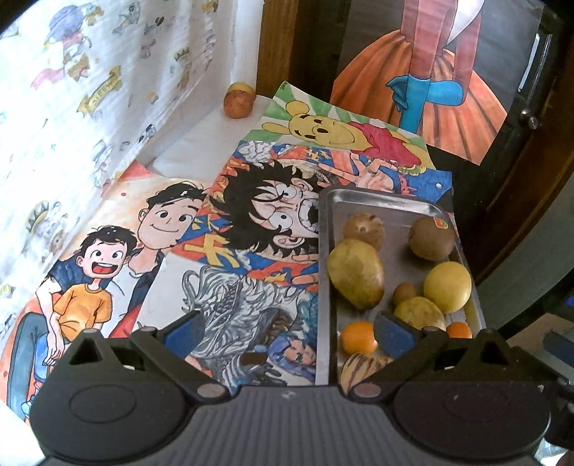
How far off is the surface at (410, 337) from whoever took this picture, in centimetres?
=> 9 cm.
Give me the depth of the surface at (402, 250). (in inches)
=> 13 in.
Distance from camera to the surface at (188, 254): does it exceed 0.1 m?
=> Yes.
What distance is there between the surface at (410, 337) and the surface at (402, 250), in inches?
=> 10 in.
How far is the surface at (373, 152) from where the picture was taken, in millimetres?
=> 463 mm.
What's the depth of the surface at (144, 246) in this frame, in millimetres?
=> 274 mm.
